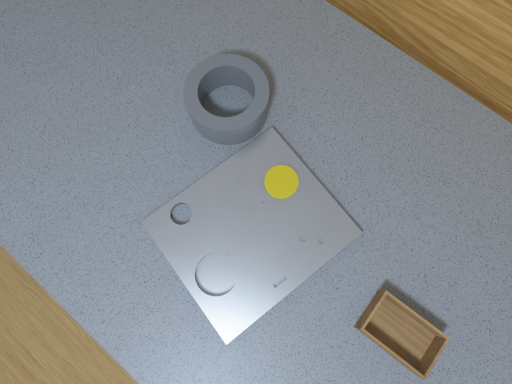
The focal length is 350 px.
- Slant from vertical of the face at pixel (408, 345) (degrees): 90°
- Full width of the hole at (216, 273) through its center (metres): 0.054 m
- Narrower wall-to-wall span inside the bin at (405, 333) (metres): 0.049 m
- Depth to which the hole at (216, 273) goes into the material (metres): 0.008 m
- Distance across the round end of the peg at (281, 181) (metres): 0.045 m
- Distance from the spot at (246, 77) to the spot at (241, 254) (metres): 0.239 m
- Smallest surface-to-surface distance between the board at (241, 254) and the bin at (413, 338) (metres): 0.065 m
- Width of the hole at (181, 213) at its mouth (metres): 0.029 m
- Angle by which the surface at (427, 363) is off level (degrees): 89°
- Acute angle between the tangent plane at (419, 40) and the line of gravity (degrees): 0°
